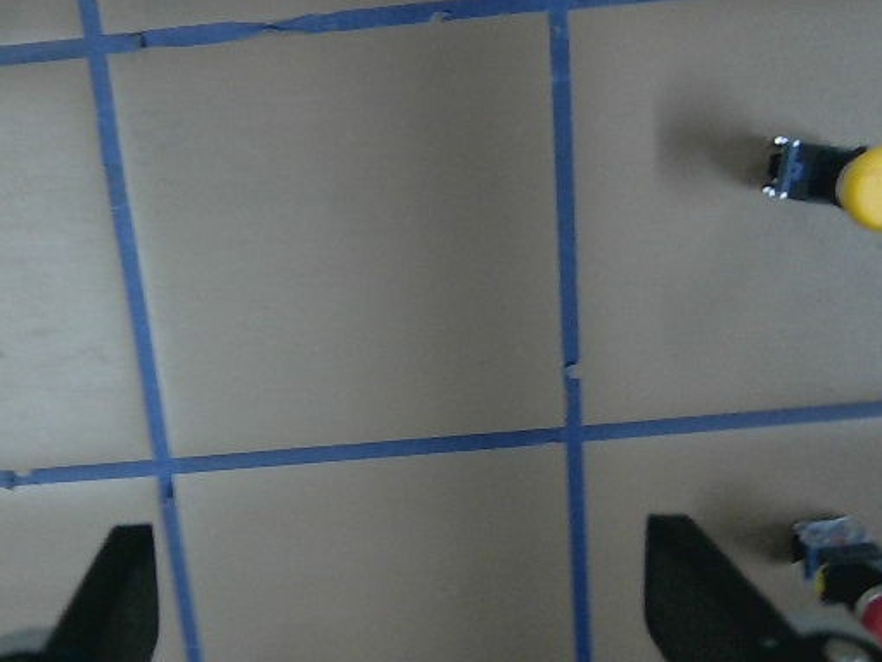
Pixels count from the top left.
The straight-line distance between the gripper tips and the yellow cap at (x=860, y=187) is 308 mm.
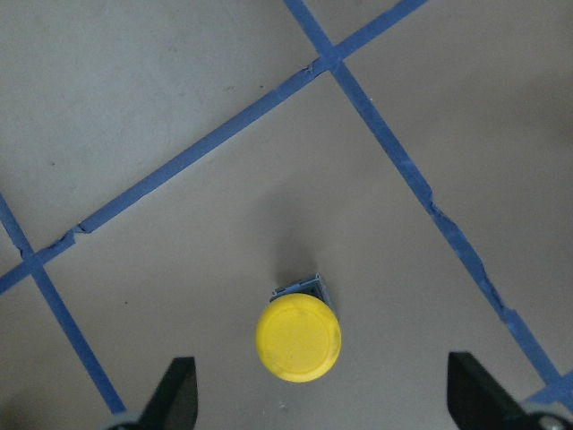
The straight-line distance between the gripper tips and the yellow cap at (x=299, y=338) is 34 mm.
